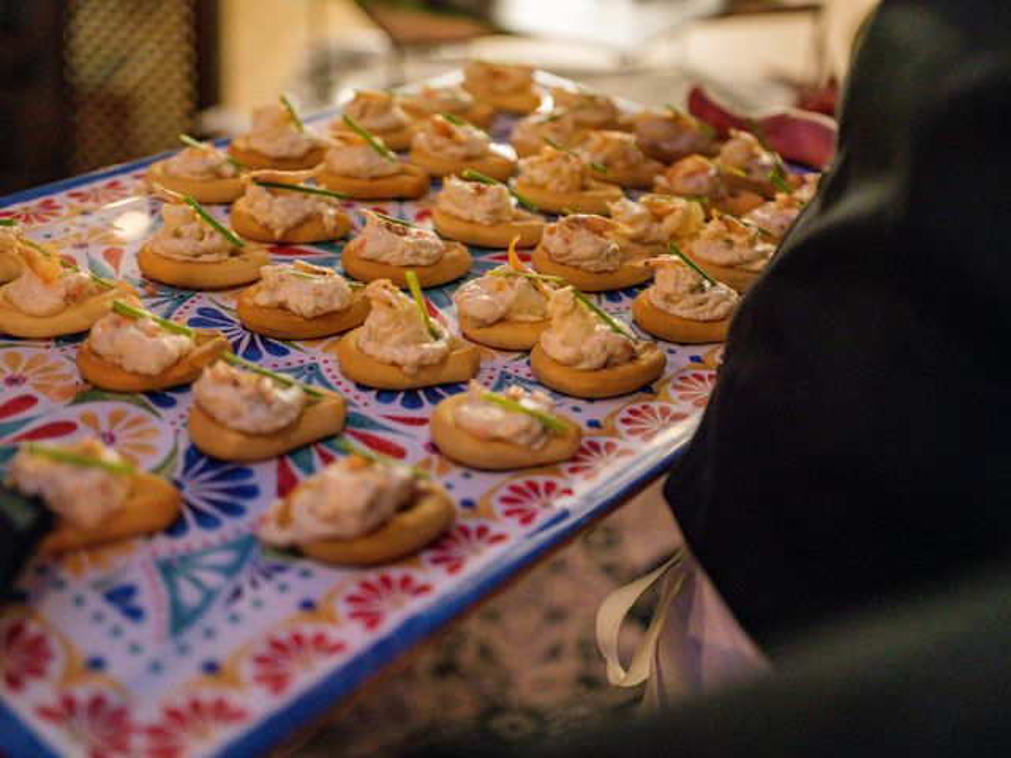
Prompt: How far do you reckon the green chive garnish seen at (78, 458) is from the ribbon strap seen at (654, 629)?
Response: Around 20.1 centimeters.

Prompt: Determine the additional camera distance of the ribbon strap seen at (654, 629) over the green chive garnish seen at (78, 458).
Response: Around 7.5 centimeters.

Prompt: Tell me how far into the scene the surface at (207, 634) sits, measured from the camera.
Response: Around 42.9 centimeters.

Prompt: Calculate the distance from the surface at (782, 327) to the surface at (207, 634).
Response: Around 18.2 centimeters.

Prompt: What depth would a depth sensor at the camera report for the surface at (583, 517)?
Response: Around 48.4 centimeters.

